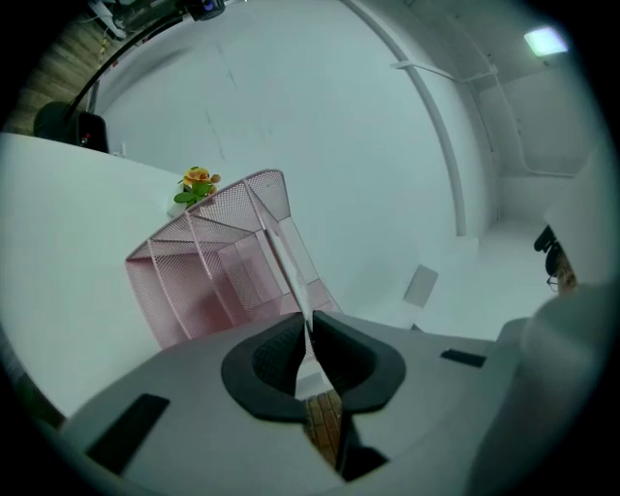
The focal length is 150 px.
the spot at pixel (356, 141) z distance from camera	20.8 inches.
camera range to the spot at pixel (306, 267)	18.4 inches.
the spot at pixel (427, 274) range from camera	26.6 inches.
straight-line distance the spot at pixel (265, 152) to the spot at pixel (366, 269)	26.0 inches.
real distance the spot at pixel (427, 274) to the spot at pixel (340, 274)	20.5 inches.
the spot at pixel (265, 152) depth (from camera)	18.7 inches.
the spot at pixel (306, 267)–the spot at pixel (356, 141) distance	21.9 inches.
